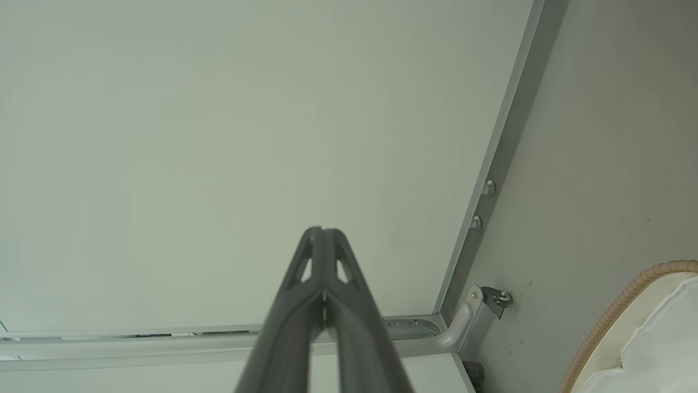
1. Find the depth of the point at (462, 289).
Roughly 97.5 centimeters.
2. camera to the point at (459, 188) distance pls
The camera is 77.9 centimeters from the point at (459, 188).
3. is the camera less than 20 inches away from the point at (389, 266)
no
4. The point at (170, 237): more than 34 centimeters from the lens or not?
yes
